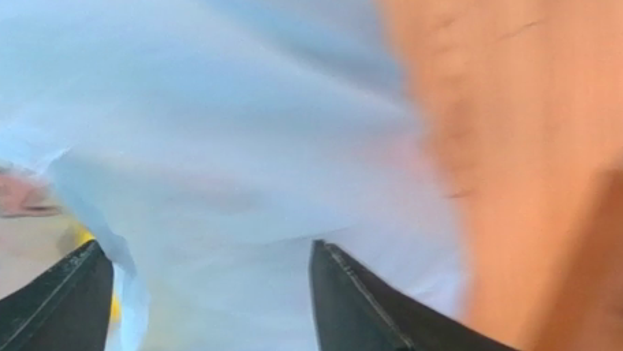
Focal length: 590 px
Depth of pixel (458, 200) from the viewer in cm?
40.8cm
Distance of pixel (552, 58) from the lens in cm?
40.5cm
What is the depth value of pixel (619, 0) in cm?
41.0cm
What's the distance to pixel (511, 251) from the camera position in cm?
42.8cm
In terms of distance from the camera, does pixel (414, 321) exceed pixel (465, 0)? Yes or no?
no
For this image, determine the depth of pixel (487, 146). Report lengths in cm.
40.5cm
